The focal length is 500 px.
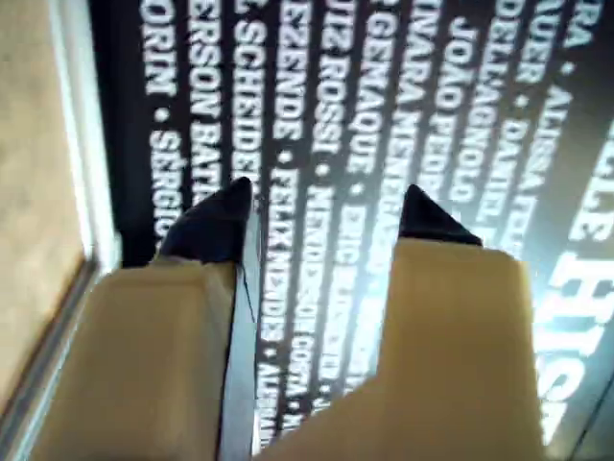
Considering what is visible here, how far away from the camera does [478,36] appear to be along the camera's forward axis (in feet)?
1.698

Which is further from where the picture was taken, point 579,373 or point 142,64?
point 579,373

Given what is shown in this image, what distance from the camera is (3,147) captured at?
1.104 feet

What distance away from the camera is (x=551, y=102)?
56.0 centimetres

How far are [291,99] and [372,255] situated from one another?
22.9cm

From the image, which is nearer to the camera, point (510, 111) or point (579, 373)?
point (510, 111)

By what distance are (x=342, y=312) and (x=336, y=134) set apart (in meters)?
0.257

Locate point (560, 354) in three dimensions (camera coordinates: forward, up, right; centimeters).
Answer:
(77.2, -16.8, 38.4)

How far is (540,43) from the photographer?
52.6 cm

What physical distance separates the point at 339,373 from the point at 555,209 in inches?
15.16

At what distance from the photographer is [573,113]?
569 millimetres

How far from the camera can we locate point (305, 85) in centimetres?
53.1

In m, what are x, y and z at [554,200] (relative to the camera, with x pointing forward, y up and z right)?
(0.626, 0.061, 0.302)

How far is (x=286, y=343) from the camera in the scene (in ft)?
2.358

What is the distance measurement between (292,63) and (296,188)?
0.143 m

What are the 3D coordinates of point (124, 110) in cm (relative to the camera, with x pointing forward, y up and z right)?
(52.8, 14.7, -20.6)

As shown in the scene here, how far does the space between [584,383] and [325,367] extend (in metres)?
0.437

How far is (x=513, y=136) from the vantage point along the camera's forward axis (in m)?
0.578

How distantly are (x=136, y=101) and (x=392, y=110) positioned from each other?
278mm

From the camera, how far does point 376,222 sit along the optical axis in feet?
2.048
